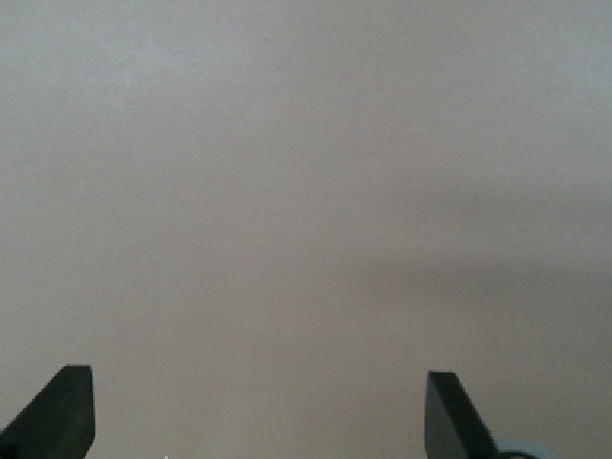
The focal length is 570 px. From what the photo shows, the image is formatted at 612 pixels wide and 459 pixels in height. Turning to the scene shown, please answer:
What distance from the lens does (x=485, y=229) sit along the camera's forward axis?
638 millimetres

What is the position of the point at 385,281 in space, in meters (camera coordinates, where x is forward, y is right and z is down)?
(0.650, 0.090, 0.059)

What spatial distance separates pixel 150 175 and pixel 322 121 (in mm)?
202

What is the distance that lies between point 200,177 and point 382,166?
0.667 ft

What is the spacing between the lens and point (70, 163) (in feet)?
2.057

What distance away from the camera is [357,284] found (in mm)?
650

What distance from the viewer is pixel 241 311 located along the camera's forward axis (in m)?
0.657

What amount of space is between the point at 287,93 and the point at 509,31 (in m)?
0.248

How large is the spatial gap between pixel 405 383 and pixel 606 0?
478 mm

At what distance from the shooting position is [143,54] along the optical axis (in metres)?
0.603

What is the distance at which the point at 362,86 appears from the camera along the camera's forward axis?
60.9 centimetres

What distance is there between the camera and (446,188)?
2.064 feet

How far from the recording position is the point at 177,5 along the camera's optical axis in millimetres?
593

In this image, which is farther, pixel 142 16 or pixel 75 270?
pixel 75 270

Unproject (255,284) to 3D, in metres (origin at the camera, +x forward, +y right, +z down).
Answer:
(0.651, -0.058, 0.062)

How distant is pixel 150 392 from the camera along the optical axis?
677 mm

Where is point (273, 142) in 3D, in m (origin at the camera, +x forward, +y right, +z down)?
(0.621, -0.036, -0.097)

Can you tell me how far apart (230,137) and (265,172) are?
0.180ft

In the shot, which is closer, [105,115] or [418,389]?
[105,115]

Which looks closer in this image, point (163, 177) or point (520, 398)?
point (163, 177)

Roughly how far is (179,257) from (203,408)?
184mm
